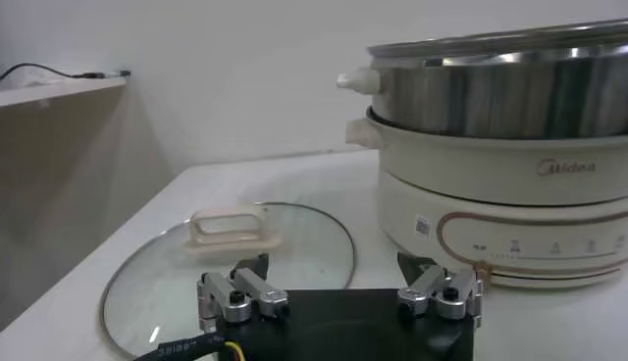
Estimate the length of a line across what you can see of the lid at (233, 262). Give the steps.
Physical size ≈ 28.8 cm
Endpoints: (100, 307), (344, 226)
Apparent size = sqrt((344 - 100)^2 + (307 - 226)^2) = 257 px
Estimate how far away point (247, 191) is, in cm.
57.8
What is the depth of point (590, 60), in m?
0.21
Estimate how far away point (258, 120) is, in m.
0.71
